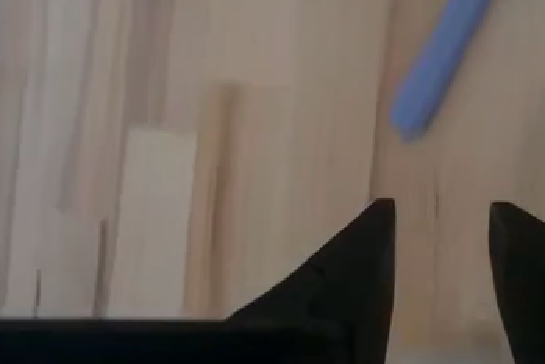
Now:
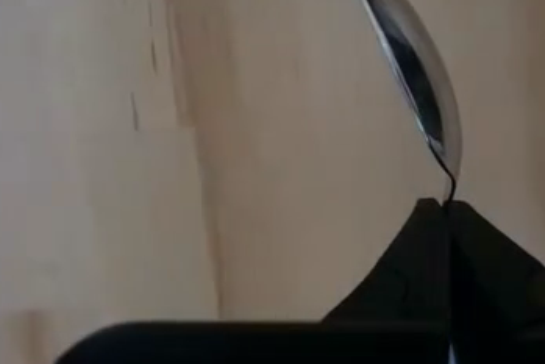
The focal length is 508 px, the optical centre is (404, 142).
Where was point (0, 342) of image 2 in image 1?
[204, 109]
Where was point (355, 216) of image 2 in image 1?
[501, 57]
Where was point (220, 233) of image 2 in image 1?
[389, 52]
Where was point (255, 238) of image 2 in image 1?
[415, 61]
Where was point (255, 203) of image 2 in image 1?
[422, 33]
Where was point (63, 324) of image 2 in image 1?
[251, 103]
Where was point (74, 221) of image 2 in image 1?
[281, 24]
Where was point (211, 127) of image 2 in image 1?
out of view
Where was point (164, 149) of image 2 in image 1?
out of view
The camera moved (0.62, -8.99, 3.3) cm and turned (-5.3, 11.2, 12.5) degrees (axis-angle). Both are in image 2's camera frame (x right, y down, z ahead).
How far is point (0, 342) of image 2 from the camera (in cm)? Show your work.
Same point in image 1: (204, 109)
Lens distortion: too large to triangulate
Depth by eye ≈ 19.6 cm
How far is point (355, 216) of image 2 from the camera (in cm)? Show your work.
Same point in image 1: (501, 57)
Lens distortion: small
With the camera's turn undone = (501, 57) rotated by (5.3, -11.2, -12.5) degrees = (376, 1)
Shift in y = 1 − 216 = -215 px
Pixels from centre = 1 − 142 = -141 px
Depth = (focal length × move down − pixels from centre × move ahead) / shift = (508 × (-8.99) − (-141) × 3.3) / (-215) = (-4566.92 − (-465.3)) / (-215) = -4101.62 / (-215) = 19.1 cm
